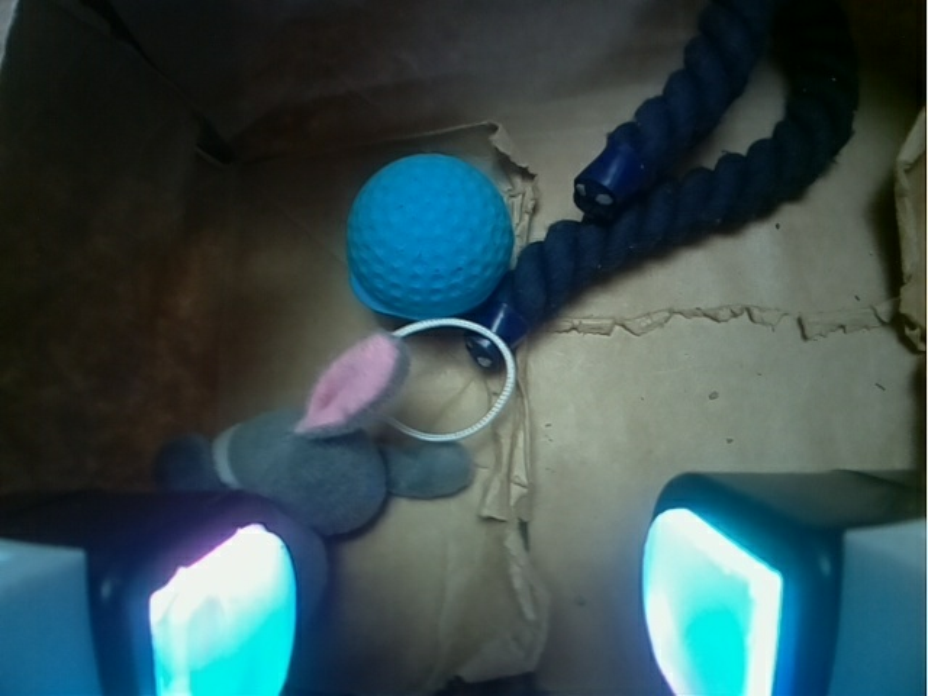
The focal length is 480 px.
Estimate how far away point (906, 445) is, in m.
0.11
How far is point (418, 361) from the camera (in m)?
0.13
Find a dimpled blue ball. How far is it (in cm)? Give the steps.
Position in the image: (429, 225)
Edges: (348, 237), (512, 237)
Span in the image = 512 − 348 = 164 px
Actual span ≈ 3.8 cm
Distance = focal length × actual span ÷ span in the image = 480 × 3.8 ÷ 164 = 11.1 cm
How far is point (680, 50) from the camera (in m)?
0.13
